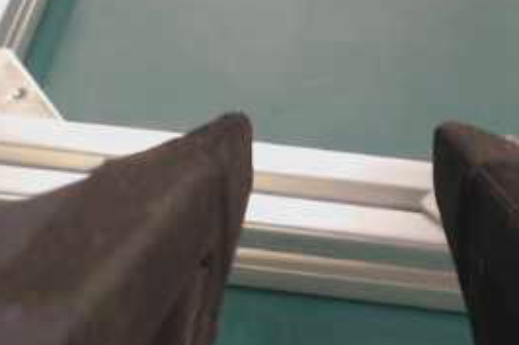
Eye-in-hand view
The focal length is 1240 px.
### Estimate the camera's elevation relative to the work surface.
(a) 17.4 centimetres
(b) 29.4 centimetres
(b) 29.4 centimetres

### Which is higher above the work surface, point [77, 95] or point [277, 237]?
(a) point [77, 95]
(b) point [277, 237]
(b) point [277, 237]

